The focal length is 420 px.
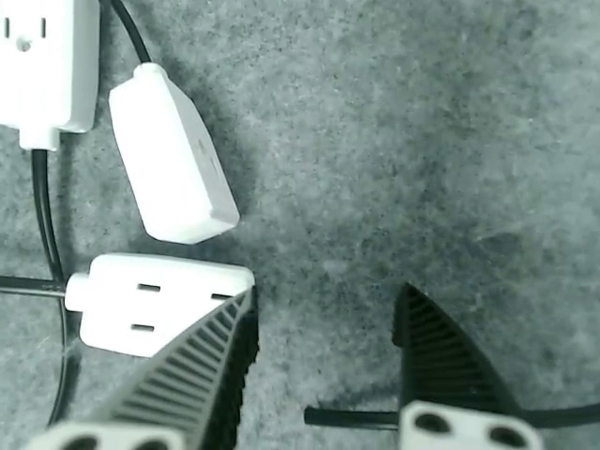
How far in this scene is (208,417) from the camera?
77 millimetres

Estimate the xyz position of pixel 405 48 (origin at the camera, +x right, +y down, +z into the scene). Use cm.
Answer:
(3.8, -6.3, 15.1)

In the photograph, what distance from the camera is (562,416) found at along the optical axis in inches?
5.35

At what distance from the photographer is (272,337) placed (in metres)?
0.149

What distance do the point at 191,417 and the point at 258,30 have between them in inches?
5.08

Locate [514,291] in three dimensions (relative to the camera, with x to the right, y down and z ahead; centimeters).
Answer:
(7.5, 2.3, 14.7)

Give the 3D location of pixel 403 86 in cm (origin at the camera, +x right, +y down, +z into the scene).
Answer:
(3.7, -4.9, 15.0)

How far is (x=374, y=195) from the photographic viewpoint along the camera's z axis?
149 mm

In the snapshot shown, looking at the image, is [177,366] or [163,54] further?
[163,54]

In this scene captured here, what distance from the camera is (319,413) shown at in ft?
0.473

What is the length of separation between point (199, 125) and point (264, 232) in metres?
0.043

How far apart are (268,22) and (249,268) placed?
8.8cm

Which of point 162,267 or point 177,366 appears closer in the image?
point 177,366

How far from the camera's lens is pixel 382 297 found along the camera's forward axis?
0.486ft

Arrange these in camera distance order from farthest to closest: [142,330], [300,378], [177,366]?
[300,378] → [142,330] → [177,366]

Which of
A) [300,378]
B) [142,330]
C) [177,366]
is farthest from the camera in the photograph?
[300,378]

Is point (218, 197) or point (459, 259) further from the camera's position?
point (459, 259)

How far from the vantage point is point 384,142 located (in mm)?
150

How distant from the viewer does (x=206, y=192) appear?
0.119 metres

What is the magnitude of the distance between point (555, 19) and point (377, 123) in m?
0.074

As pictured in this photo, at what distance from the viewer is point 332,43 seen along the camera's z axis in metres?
0.151

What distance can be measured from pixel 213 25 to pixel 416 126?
0.266 feet

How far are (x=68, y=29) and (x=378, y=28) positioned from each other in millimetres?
103
